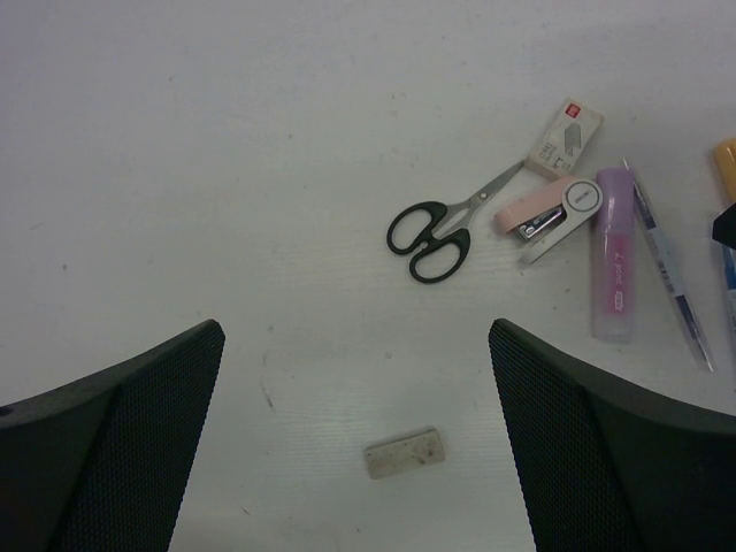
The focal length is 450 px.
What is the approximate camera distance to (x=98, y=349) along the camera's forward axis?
0.36m

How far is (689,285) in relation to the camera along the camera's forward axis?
0.988ft

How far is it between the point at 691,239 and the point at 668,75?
0.397 feet

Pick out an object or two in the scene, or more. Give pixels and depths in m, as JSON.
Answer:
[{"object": "scissors", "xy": [435, 231], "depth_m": 0.330}]

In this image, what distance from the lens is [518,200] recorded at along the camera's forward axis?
30.5cm

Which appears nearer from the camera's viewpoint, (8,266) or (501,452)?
(501,452)

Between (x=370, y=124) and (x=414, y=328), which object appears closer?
(x=414, y=328)

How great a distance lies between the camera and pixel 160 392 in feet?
0.35

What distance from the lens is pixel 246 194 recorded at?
35.8 centimetres

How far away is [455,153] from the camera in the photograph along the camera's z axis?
336mm

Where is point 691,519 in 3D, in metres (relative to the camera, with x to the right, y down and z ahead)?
(0.043, 0.033, 0.060)

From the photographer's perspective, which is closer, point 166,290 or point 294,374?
point 294,374

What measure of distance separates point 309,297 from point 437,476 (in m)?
0.16

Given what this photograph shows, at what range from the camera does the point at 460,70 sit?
1.126 feet

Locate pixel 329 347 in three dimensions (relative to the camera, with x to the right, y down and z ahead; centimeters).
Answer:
(-3.4, 5.1, 33.3)

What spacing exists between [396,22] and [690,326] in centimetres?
31.2

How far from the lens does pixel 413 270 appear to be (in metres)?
0.33

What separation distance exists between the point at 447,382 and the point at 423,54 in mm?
252
